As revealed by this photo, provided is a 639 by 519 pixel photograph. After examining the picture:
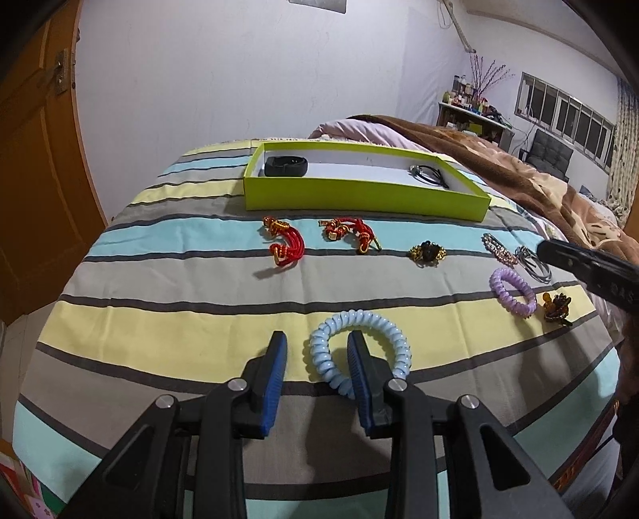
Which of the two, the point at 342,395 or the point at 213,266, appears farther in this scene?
the point at 213,266

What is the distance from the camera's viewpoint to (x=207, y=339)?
12.5 cm

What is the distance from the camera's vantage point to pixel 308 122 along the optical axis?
4.177 ft

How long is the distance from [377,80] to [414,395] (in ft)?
6.231

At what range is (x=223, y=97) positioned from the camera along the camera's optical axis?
3.002 feet

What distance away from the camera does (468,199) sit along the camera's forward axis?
0.226 m

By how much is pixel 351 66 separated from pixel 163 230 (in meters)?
1.624

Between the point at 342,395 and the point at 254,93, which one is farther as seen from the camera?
the point at 254,93

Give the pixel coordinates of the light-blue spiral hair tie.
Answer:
(393, 339)

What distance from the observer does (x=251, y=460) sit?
0.264ft

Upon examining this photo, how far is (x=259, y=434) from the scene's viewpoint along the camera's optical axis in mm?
65

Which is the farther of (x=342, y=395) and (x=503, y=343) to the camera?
(x=503, y=343)

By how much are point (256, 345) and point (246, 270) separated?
6.1 cm

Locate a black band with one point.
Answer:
(286, 166)

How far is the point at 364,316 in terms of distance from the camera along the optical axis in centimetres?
13.8

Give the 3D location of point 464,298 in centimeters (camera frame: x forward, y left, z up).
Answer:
(15.8, -11.1, -1.8)

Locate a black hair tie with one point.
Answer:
(429,176)

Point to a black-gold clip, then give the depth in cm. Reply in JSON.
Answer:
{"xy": [427, 252], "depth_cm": 18.3}

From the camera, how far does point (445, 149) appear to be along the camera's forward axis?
602 millimetres

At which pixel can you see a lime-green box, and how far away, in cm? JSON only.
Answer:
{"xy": [360, 202], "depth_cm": 22.5}

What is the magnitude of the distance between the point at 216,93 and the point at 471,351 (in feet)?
4.364

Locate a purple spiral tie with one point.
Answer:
[513,292]

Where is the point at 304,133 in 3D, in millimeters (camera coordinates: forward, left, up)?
(1316, 64, 851)
